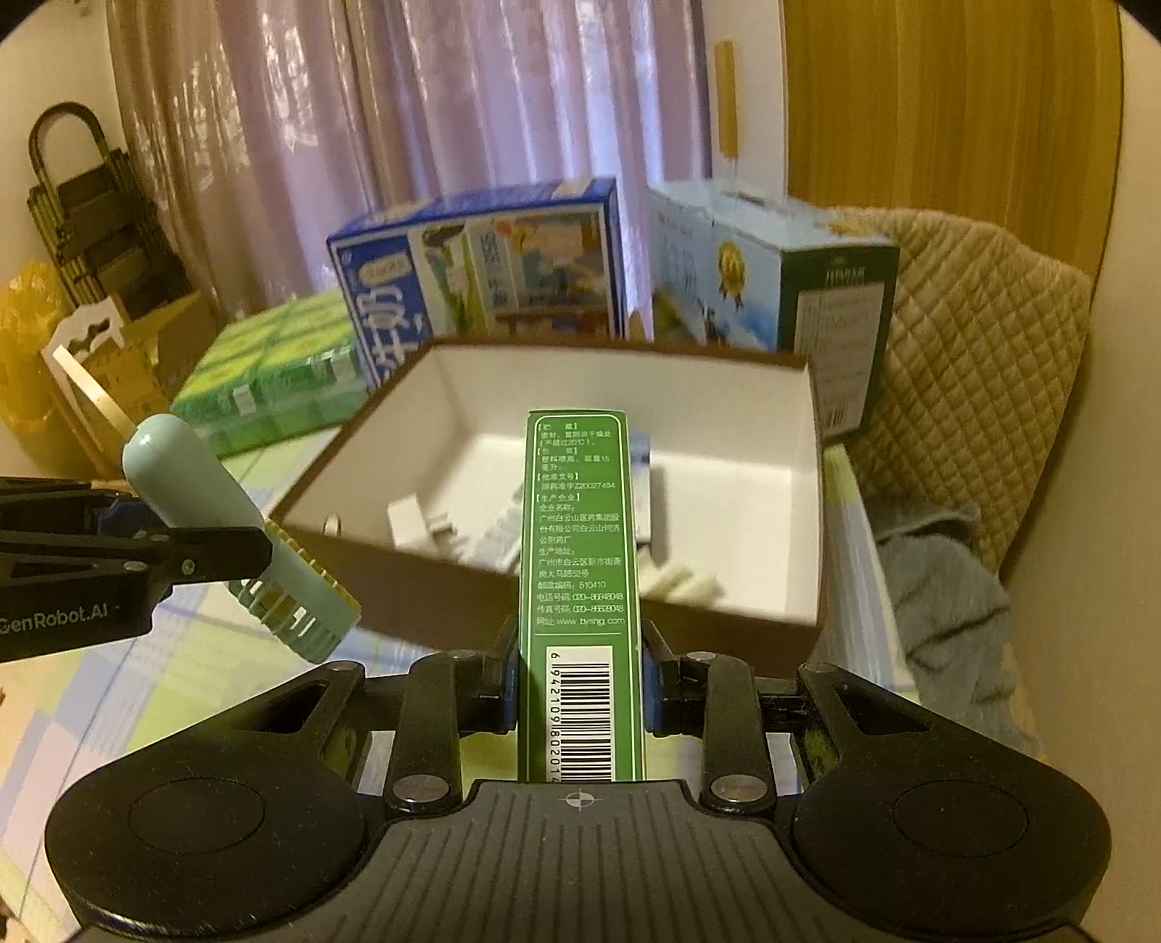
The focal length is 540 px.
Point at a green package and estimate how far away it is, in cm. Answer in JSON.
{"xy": [582, 728], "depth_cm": 10.8}
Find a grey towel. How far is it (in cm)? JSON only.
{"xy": [953, 616], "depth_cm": 53.7}
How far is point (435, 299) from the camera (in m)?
0.49
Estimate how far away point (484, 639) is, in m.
0.33
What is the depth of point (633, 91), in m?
1.05
